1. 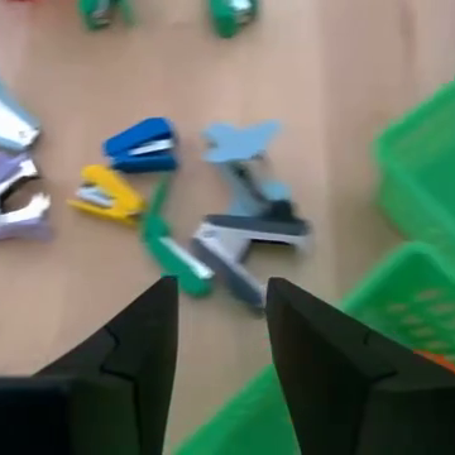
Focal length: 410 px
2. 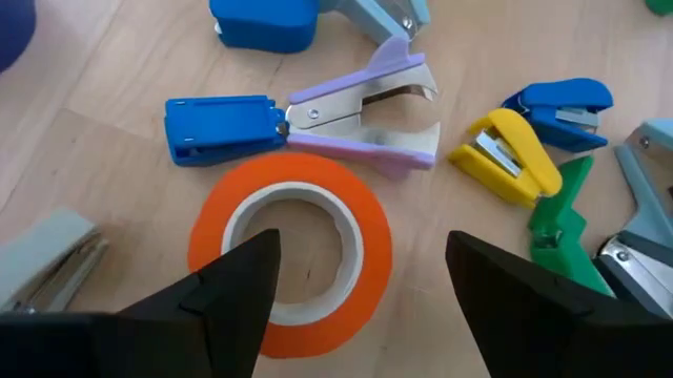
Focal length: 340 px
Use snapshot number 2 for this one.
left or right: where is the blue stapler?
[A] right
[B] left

B

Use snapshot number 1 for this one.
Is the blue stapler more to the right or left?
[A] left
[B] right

A

